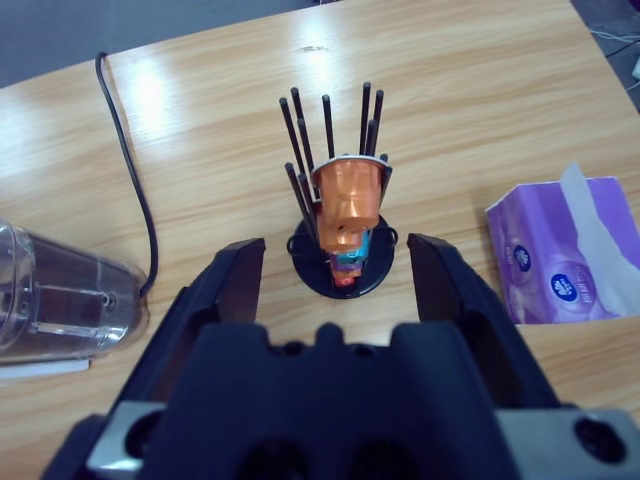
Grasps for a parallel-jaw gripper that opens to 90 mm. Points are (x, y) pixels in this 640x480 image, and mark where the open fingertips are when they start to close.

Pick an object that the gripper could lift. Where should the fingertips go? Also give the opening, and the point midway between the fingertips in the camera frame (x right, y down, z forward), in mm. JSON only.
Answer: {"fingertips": [[306, 158], [394, 262]], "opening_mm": 72, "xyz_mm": [10, -23, 149]}

